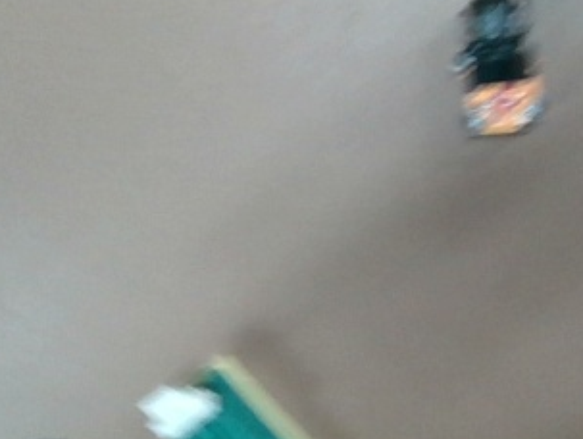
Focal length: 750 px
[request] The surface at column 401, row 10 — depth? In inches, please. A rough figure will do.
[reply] 16 inches
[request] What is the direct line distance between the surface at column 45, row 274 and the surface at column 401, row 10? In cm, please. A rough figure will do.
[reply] 28 centimeters
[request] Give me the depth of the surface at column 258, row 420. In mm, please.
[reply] 457 millimeters
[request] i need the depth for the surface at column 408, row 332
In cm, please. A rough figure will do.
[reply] 44 centimeters
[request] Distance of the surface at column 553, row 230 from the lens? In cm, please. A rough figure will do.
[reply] 41 centimeters
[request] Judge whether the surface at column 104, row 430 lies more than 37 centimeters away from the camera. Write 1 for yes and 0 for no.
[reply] 1
